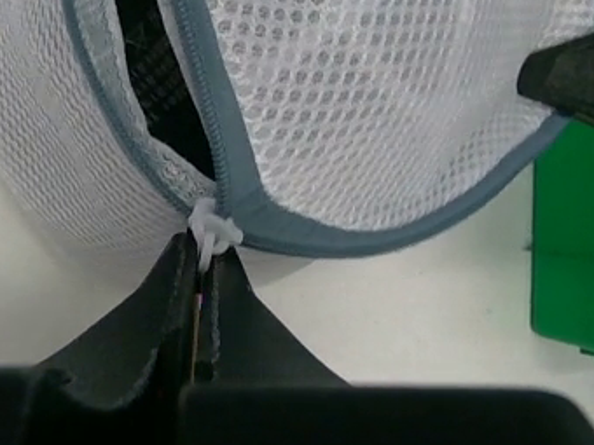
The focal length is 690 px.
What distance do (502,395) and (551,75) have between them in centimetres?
20.0

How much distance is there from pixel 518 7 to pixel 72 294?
19.2 cm

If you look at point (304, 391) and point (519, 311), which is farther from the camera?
point (519, 311)

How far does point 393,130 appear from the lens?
145 millimetres

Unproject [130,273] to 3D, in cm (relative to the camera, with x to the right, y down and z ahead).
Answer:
(-7.0, 2.1, 28.3)

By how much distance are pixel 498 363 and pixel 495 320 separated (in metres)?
0.03

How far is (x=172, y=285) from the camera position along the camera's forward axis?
0.11m

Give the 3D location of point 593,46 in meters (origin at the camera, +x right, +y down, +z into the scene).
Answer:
(0.090, -0.054, 0.214)

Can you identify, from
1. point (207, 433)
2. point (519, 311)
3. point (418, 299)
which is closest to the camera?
point (207, 433)

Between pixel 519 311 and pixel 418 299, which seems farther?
pixel 519 311

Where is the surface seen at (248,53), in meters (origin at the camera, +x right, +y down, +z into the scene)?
(-0.009, -0.030, 0.119)

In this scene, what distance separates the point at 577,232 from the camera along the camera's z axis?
408 millimetres

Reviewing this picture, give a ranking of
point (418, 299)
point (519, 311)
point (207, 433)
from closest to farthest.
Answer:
1. point (207, 433)
2. point (418, 299)
3. point (519, 311)

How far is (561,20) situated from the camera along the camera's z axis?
213mm

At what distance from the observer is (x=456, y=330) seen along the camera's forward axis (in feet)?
1.31

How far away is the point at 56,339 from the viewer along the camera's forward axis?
26.6 centimetres

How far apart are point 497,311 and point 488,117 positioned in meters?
0.26

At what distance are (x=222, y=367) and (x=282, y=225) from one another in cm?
5.1

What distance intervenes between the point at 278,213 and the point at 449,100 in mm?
56

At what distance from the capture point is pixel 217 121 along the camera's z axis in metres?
0.12

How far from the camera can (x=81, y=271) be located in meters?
0.27

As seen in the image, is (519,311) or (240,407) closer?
(240,407)

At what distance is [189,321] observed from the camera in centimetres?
9.7
